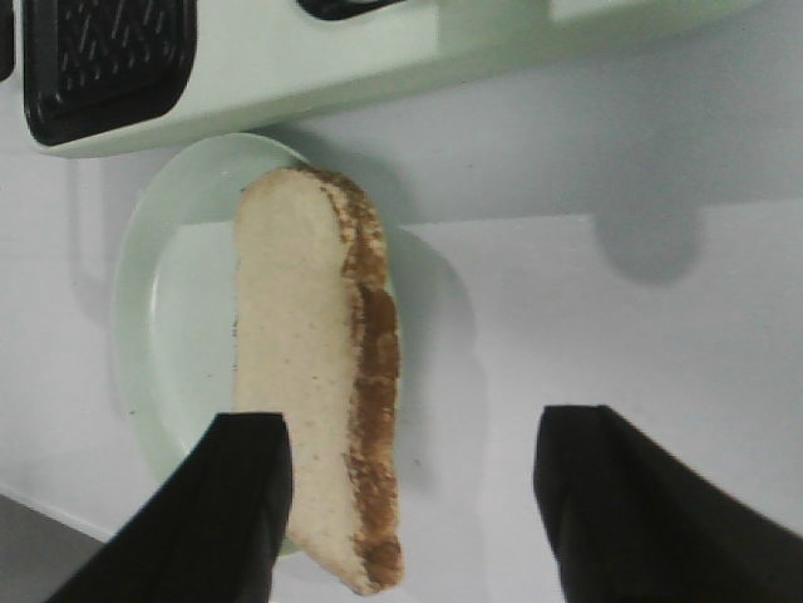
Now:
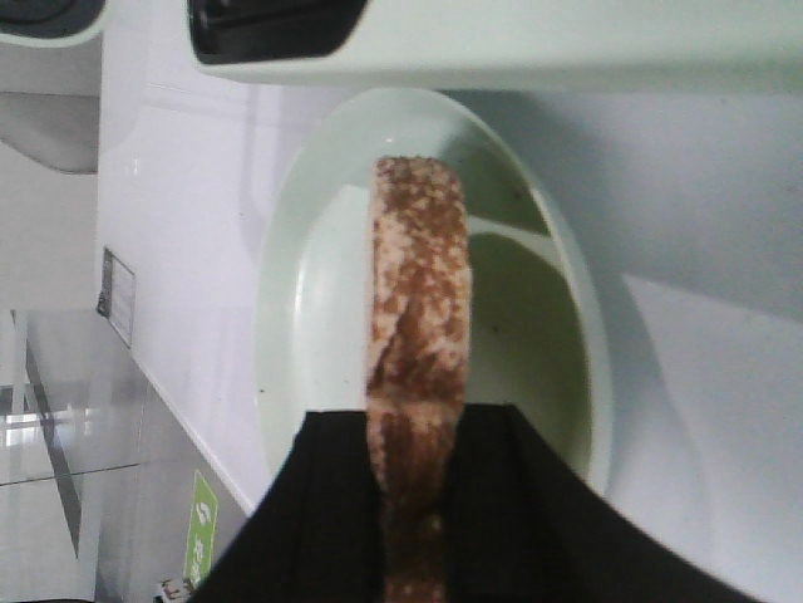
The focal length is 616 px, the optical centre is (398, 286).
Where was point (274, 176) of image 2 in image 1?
[106, 242]
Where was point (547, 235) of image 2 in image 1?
hidden
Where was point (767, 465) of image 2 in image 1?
[478, 300]
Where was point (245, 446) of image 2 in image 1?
[114, 491]
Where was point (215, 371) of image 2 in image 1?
[66, 439]
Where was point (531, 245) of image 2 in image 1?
hidden
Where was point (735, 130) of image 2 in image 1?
[422, 127]
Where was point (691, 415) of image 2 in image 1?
[438, 290]
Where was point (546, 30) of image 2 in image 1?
[309, 74]
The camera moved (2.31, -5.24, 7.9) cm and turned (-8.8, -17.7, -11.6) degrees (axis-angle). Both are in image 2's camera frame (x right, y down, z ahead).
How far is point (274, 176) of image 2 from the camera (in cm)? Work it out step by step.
Same point in image 1: (106, 242)
Lens distortion: small
Corrected for the turn = (106, 242) rotated by (8.8, 17.7, 11.6) degrees = (332, 117)
Disparity in y = 117 - 176 = -59 px
Pixels from centre = 117 - 286 = -169 px
Depth = (focal length * move down - pixels from centre * move ahead) / disparity = (616 * (-5.24) - (-169) * 7.9) / (-59) = (-3227.84 - (-1335.1)) / (-59) = -1892.74 / (-59) = 32.1 cm
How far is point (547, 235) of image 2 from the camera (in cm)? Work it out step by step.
Same point in image 1: hidden, so can't triangulate
Depth by eye: about 16.5 cm
